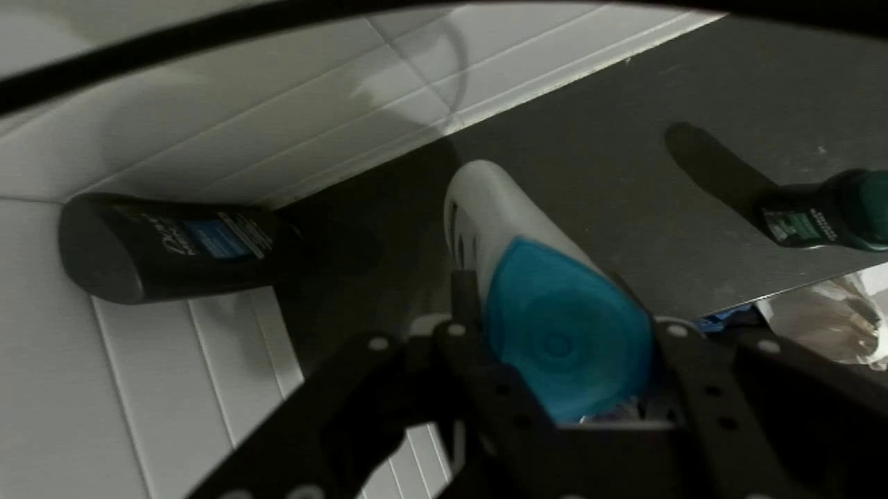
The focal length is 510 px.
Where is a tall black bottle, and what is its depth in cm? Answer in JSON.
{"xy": [188, 242], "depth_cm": 34.8}
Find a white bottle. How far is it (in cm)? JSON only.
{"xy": [503, 208], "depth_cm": 19.0}
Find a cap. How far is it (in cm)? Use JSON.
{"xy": [561, 339], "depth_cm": 13.4}
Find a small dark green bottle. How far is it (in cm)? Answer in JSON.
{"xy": [812, 215], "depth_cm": 30.1}
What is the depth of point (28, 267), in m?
0.28
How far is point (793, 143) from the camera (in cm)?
38.5
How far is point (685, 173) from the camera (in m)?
0.40
